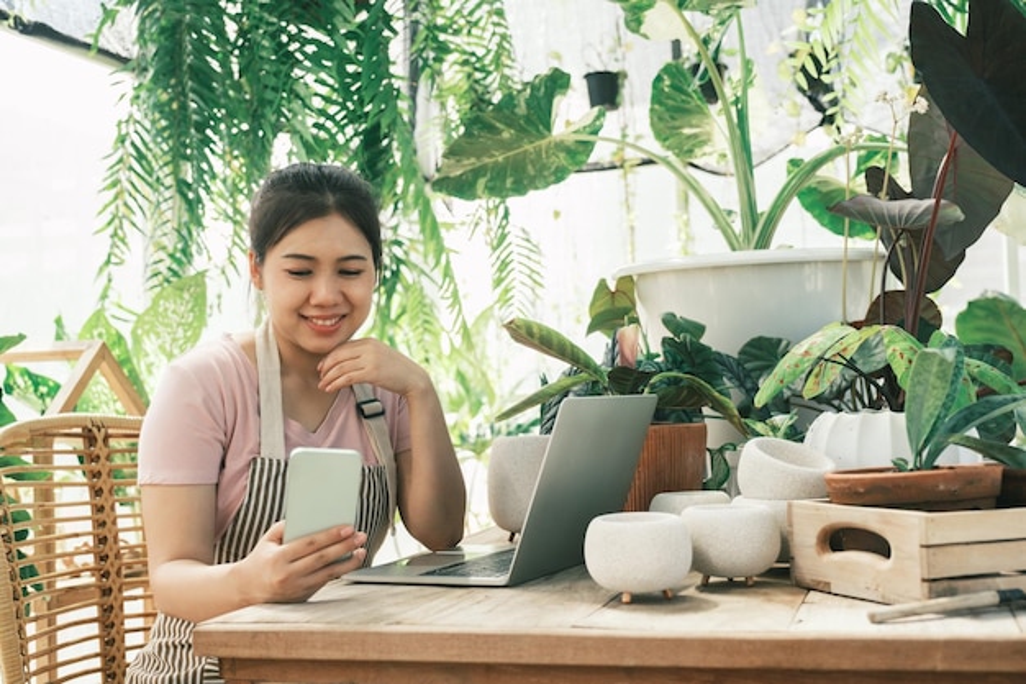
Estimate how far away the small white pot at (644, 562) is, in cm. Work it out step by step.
Endpoints: (583, 557), (692, 557)
Actual size ≈ 8.7 cm
Apparent size = 692 − 583 = 109 px
Focal length ≈ 1070 px
Depth = focal length × actual size / apparent size = 1070 × 8.7 / 109 = 85.4 cm
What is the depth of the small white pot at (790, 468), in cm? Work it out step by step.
Endpoints: (737, 463), (833, 470)
Actual size ≈ 9.3 cm
Apparent size = √((833 − 737)² + (470 − 463)²) = 96 px
Depth = focal length × actual size / apparent size = 1070 × 9.3 / 96 = 103.7 cm
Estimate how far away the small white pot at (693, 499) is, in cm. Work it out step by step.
Endpoints: (650, 504), (730, 499)
Actual size ≈ 8.4 cm
Apparent size = √((730 − 650)² + (504 − 499)²) = 80 px
Depth = focal length × actual size / apparent size = 1070 × 8.4 / 80 = 112.3 cm
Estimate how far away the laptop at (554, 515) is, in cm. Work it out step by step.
Endpoints: (352, 581), (655, 396)
Actual size ≈ 34.2 cm
Apparent size = √((655 − 352)² + (581 − 396)²) = 355 px
Depth = focal length × actual size / apparent size = 1070 × 34.2 / 355 = 103.1 cm
